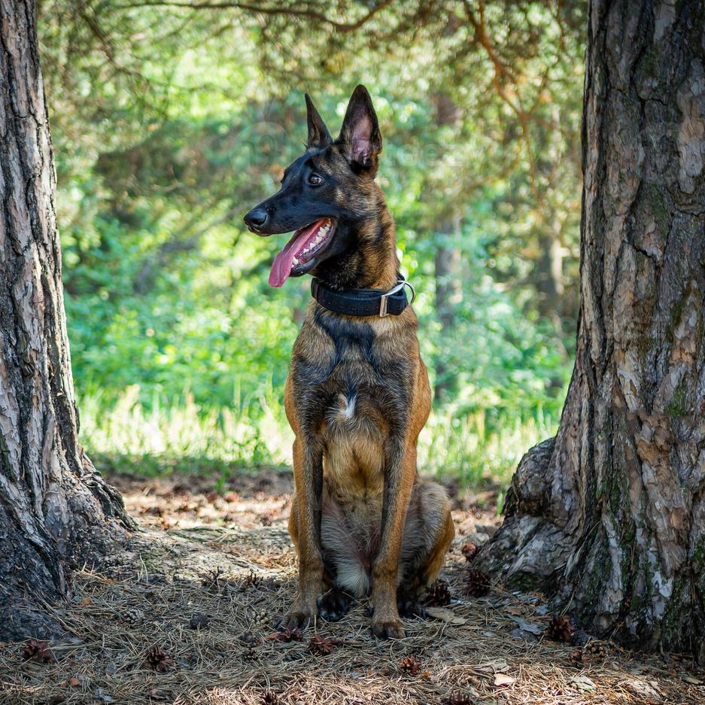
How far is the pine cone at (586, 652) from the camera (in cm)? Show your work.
Endpoints: (568, 657), (609, 650)
Real size ≈ 16.3 cm
Size in the image = √((609 − 568)² + (657 − 650)²) = 42 px
Focal length ≈ 790 px
Depth = focal length × real size ÷ size in the image = 790 × 16.3 ÷ 42 = 306.6 cm
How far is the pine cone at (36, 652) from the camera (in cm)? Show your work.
Endpoints: (22, 655), (54, 655)
Real size ≈ 11.9 cm
Size in the image = 54 − 22 = 32 px
Depth = focal length × real size ÷ size in the image = 790 × 11.9 ÷ 32 = 293.8 cm
